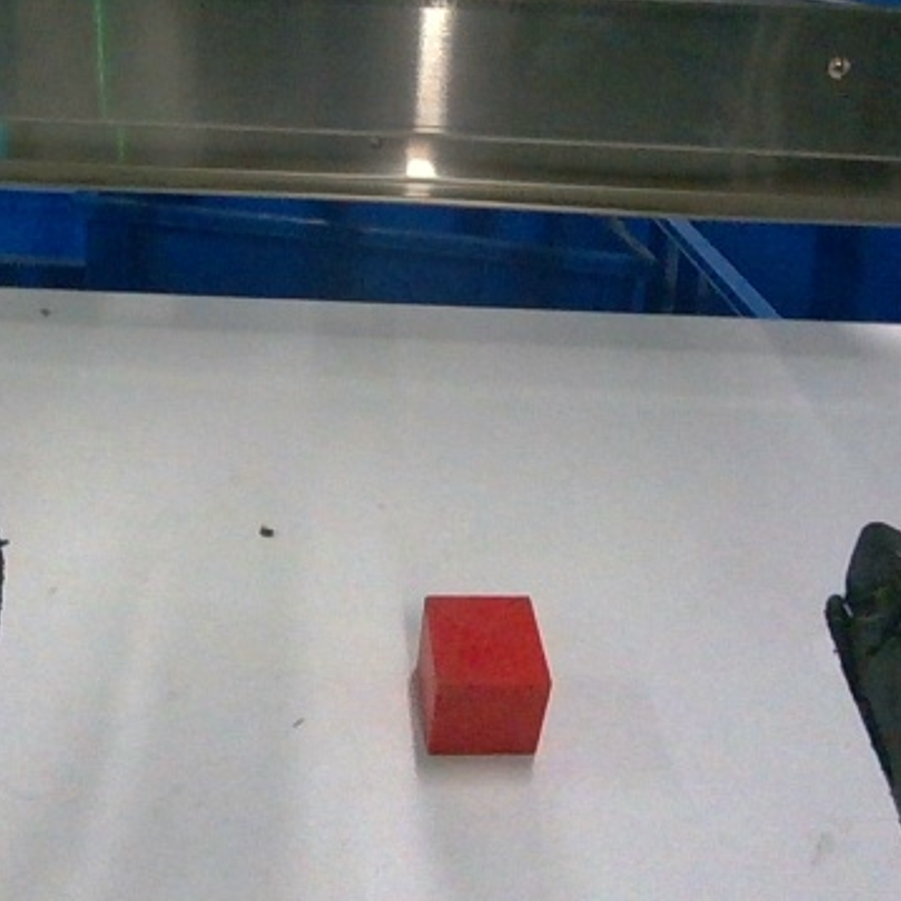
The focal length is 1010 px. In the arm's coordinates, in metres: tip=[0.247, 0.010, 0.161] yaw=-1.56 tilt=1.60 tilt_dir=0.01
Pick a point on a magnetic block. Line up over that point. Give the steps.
Magnetic block: at (485, 671)
Going straight down, the gripper lands: below the picture
Offset right in the picture: about 0.040 m
Offset up in the picture: about 0.138 m
Picture right, in the arm's axes = (cos(yaw), sin(yaw)) = (cos(-1.56), sin(-1.56)) = (0.011, -1.000)
Picture up, in the arm's axes = (-sin(yaw), cos(yaw)) = (1.000, 0.011)
Move = offset right * picture right + offset up * picture up = 0.040 * (0.011, -1.000) + 0.138 * (1.000, 0.011) = (0.138, -0.038) m
New position = tip + move = (0.247, 0.010) + (0.138, -0.038) = (0.385, -0.028) m
Distance to move = sqrt(0.138^2 + (-0.038)^2) = 0.143 m
Lined up already (within 0.02 m)? 0.143 >= 0.02, so no
